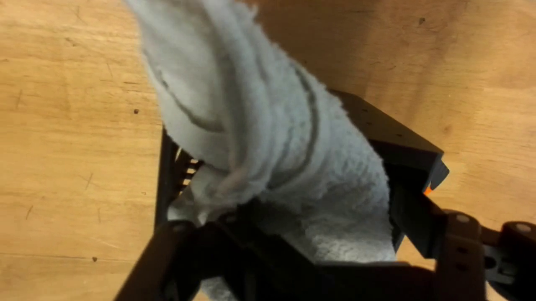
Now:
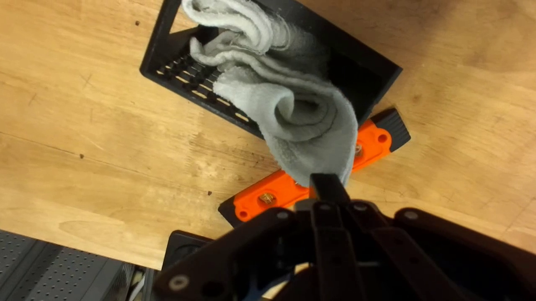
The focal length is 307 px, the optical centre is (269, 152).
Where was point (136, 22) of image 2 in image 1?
[135, 111]
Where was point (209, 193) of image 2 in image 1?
hidden
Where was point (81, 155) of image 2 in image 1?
[94, 258]
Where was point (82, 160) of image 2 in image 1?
[95, 263]
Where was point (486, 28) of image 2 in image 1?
[508, 47]
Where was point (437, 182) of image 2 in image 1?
[480, 207]
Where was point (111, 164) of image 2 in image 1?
[129, 261]
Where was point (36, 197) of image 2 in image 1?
out of view
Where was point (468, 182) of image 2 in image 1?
[512, 200]
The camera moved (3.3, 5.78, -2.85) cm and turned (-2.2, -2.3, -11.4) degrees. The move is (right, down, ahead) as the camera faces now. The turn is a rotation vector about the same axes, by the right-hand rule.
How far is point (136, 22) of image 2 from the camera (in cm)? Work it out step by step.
Same point in image 1: (135, 111)
Lens distortion: small
Without the rotation = (135, 111) rotated by (2.2, 2.3, 11.4) degrees = (160, 75)
Shift in y = 75 - 22 = 53 px
Pixels from centre = 75 - 152 = -77 px
Depth = (focal length * move down - pixels from centre * move ahead) / shift = (307 * 5.78 - (-77) * (-2.85)) / 53 = (1774.46 - 219.45) / 53 = 1555.01 / 53 = 29.3 cm
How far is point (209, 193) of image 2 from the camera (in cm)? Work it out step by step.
Same point in image 1: hidden, so can't triangulate
Depth: about 37.7 cm
